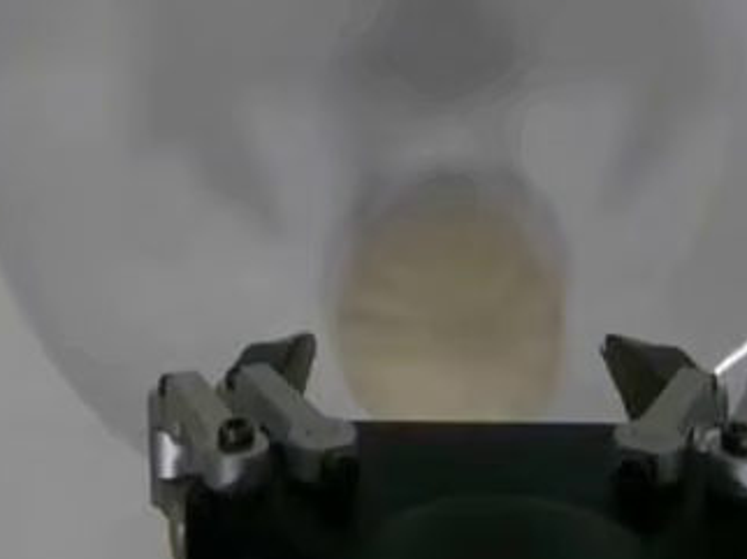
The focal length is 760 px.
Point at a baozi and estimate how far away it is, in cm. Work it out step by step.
Position in the image: (453, 293)
Opposite edges: (339, 299), (560, 299)
Apparent size = 560 - 339 = 221 px
True size: about 8.1 cm
Distance from the camera = focal length * true size / apparent size = 760 * 8.1 / 221 = 27.9 cm
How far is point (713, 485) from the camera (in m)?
0.15
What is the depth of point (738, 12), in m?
0.29
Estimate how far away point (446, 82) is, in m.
0.28
